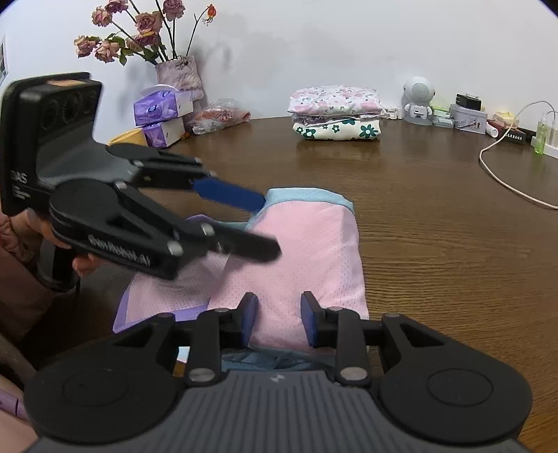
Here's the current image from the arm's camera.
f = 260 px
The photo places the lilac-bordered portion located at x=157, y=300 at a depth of eight inches.
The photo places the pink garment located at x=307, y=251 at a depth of seven inches.
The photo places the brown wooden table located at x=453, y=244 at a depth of nine inches.
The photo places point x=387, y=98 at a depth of twenty-four inches.
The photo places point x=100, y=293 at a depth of nine inches.
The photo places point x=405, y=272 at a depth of eight inches.
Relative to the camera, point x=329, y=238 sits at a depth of seven inches.
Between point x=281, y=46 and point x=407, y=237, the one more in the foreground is point x=407, y=237.
